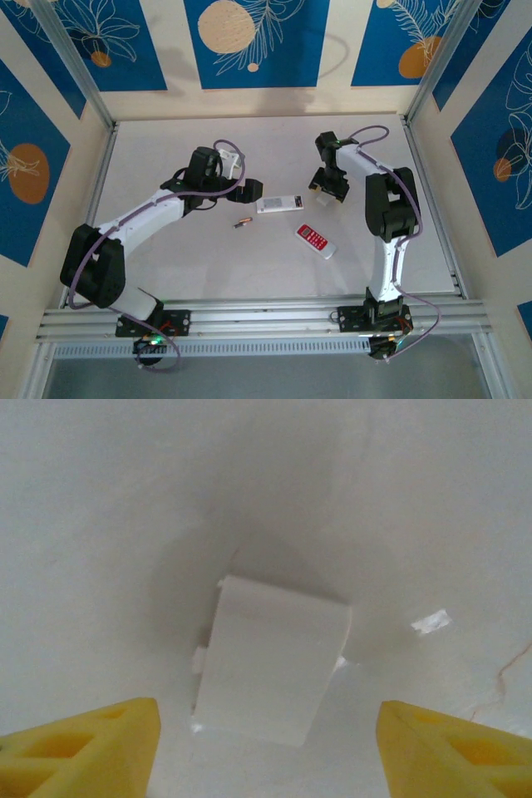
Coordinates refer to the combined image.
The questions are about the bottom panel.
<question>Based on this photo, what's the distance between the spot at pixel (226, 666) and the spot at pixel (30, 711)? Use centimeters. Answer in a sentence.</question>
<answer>A string stretched from the spot at pixel (226, 666) to the spot at pixel (30, 711) would measure 7.7 cm.</answer>
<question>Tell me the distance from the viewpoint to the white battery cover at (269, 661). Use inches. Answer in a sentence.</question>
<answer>The camera sees the white battery cover at (269, 661) at a depth of 4.2 in.</answer>
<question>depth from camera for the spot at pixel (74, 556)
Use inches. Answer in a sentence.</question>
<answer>The estimated depth of the spot at pixel (74, 556) from the camera is 3.8 in.</answer>
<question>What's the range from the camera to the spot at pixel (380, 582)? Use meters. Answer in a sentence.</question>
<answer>The range from the camera to the spot at pixel (380, 582) is 0.094 m.</answer>
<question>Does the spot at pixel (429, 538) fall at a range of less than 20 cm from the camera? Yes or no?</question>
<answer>Yes.</answer>
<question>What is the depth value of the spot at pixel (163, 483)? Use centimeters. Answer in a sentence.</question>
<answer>Relative to the camera, the spot at pixel (163, 483) sits at a depth of 8.6 cm.</answer>
